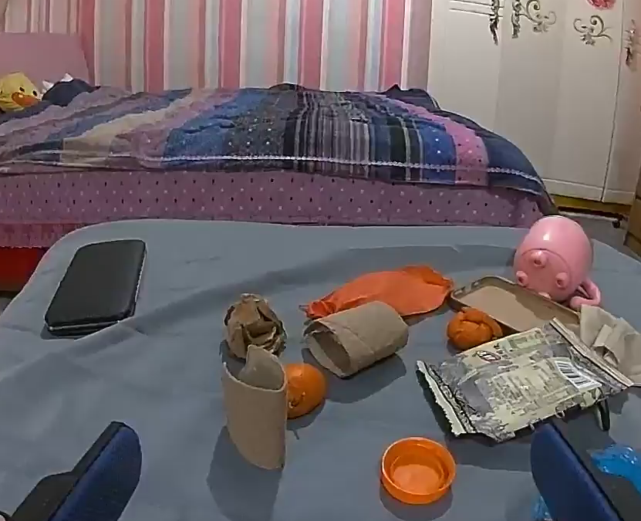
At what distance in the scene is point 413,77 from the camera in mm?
2875

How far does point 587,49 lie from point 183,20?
2.53m

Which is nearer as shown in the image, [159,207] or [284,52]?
[159,207]

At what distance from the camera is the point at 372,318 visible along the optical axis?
1.101ft

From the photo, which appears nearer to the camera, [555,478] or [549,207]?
[555,478]

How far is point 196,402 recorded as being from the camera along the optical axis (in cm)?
29.6

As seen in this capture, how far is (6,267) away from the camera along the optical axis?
51.07 inches

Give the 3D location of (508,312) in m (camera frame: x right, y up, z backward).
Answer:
(0.172, -0.046, -0.412)

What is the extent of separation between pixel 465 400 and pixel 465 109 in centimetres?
246.4

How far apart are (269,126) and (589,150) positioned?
218.1 centimetres

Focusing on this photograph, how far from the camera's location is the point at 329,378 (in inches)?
12.84

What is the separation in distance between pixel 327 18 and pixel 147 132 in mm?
2078

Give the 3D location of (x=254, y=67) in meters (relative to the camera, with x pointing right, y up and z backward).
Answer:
(-0.433, 1.274, -2.948)

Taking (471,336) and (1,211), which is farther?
(1,211)

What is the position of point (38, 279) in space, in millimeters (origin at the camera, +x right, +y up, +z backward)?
(-299, -16, -444)

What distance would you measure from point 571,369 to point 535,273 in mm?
158

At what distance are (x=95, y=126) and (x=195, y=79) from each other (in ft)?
5.85

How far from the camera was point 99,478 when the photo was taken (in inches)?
3.25

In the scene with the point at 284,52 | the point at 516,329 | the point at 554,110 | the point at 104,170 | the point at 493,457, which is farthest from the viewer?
the point at 284,52

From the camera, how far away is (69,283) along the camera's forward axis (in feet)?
1.34

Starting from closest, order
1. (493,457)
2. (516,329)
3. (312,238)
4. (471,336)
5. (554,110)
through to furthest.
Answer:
1. (493,457)
2. (471,336)
3. (516,329)
4. (312,238)
5. (554,110)

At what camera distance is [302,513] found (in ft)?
0.72

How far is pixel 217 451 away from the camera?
259 millimetres
